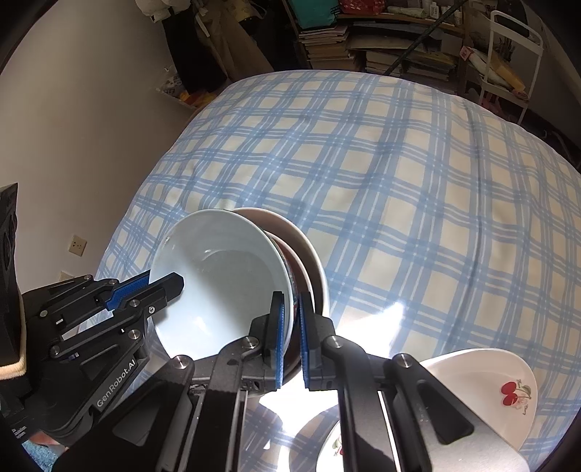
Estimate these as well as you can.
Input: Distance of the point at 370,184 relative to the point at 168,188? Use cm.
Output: 28.3
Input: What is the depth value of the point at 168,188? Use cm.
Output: 30.1
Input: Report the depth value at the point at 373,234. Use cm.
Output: 17.6
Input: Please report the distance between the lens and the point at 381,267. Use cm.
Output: 16.7
